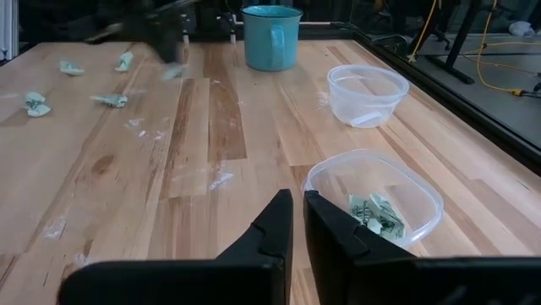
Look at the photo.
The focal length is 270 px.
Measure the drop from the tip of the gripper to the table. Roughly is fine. 4 inches
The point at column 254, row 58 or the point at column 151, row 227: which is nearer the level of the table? the point at column 151, row 227
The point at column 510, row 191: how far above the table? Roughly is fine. 0 inches
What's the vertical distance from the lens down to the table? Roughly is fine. 8 inches
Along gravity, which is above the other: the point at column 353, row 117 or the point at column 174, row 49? the point at column 174, row 49
